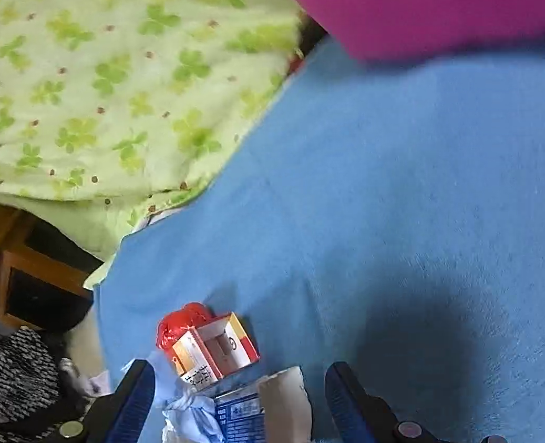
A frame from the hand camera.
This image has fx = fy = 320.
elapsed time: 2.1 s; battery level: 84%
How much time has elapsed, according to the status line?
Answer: The elapsed time is 2.1 s.
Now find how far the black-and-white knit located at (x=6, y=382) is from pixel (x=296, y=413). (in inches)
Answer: Estimated: 37 inches.
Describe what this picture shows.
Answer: A gripper is over a blue cloth surface with a small open box, a red item and some crumpled wrappers near the bottom, beside a pale green fabric with a leafy print.
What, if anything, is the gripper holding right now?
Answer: Nothing that can be seen
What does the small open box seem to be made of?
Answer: It seems to be made of thin cardboard.
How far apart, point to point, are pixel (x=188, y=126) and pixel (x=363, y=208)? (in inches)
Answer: That's roughly 22 inches.
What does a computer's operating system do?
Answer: It manages the computer's hardware and lets other programs run.
